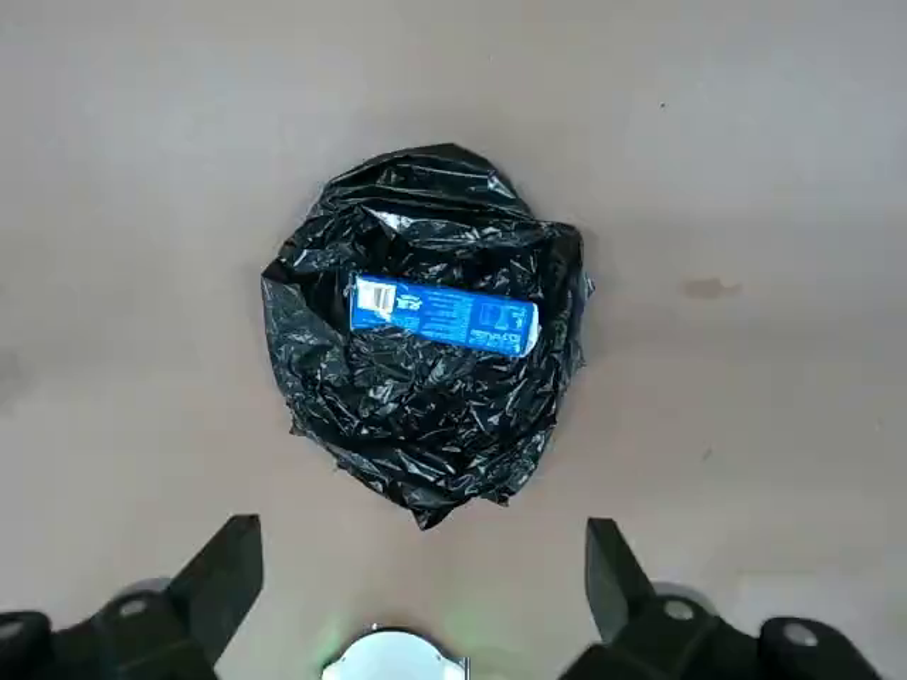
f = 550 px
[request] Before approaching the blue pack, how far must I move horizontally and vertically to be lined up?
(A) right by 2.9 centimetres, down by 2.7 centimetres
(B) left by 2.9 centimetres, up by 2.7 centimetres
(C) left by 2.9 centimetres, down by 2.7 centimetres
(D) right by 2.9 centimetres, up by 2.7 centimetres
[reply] D
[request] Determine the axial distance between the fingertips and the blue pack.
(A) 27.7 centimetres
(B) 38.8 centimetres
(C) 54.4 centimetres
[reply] B
